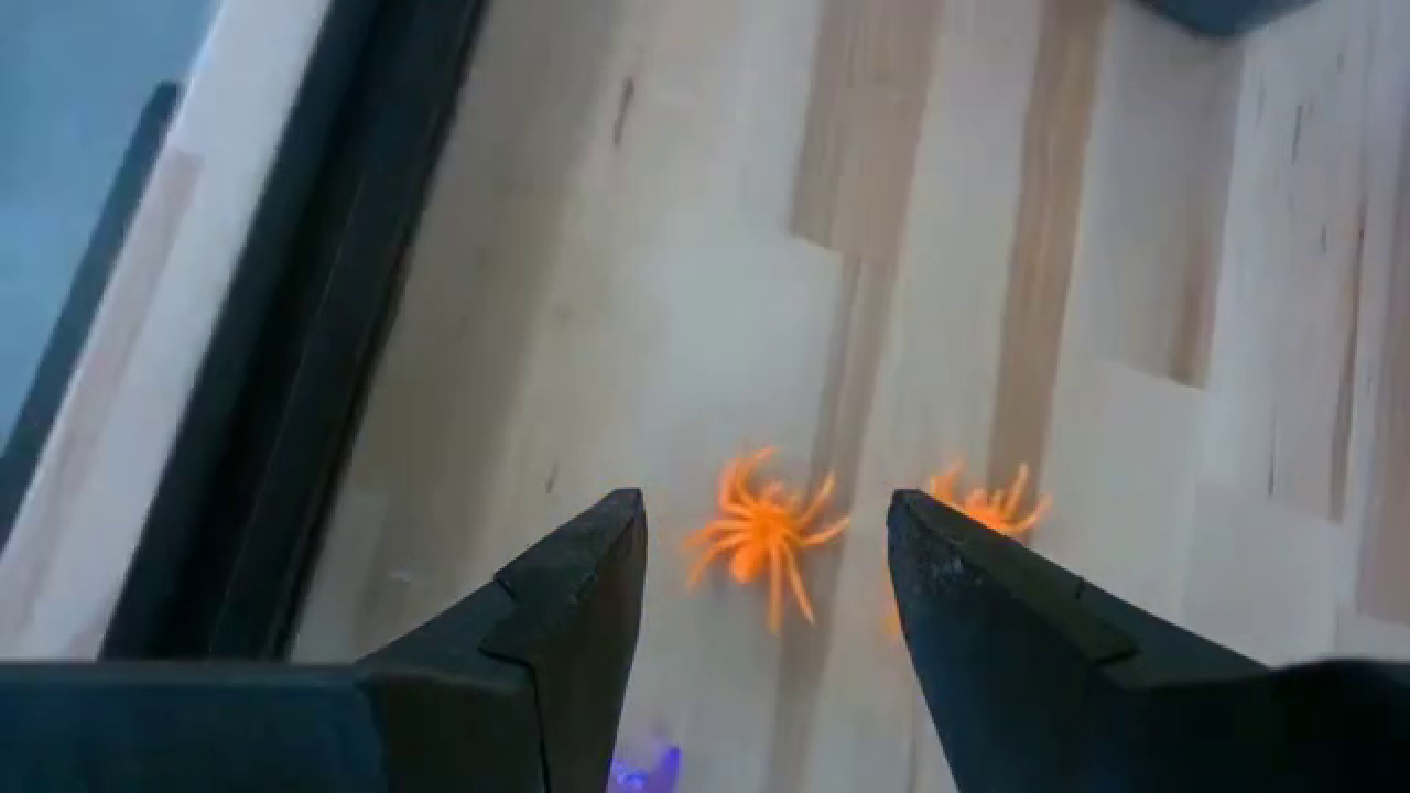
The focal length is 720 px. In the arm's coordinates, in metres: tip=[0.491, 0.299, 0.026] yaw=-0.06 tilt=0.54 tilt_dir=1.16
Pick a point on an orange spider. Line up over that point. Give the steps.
Orange spider: pixel (761, 534)
Where the gripper would land: (731, 524)
Gap right in the picture ≈ 0.006 m
Gap up in the picture ≈ -0.002 m
Picture right, in the arm's axes = (cos(yaw), sin(yaw)) = (cos(-0.06), sin(-0.06)) = (0.998, -0.060)
Picture up, in the arm's axes = (-sin(yaw), cos(yaw)) = (0.060, 0.998)
Move = gap right × picture right + gap up × picture up = 0.006 × (0.998, -0.060) + (-0.002) × (0.060, 0.998) = (0.006, -0.002) m
New position = tip + move = (0.491, 0.299) + (0.006, -0.002) = (0.497, 0.297) m
Distance to move = √(0.006² + (-0.002)²) = 0.006 m
Lined up before the move (within 0.02 m)? 0.006 < 0.02, so yes
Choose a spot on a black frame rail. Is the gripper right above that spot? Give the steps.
Black frame rail: pixel (287, 375)
Where the gripper would land: (731, 524)
Gap right in the picture ≈ -0.076 m
Gap up in the picture ≈ 0.024 m
Picture right, in the arm's axes = (cos(yaw), sin(yaw)) = (cos(-0.06), sin(-0.06)) = (0.998, -0.060)
Picture up, in the arm's axes = (-sin(yaw), cos(yaw)) = (0.060, 0.998)
Move = gap right × picture right + gap up × picture up = -0.076 × (0.998, -0.060) + 0.024 × (0.060, 0.998) = (-0.074, 0.029) m
New position = tip + move = (0.491, 0.299) + (-0.074, 0.029) = (0.417, 0.328) m
Distance to move = √((-0.074)² + 0.029²) = 0.079 m
Lined up (within 0.02 m)? 0.079 ≥ 0.02, so no
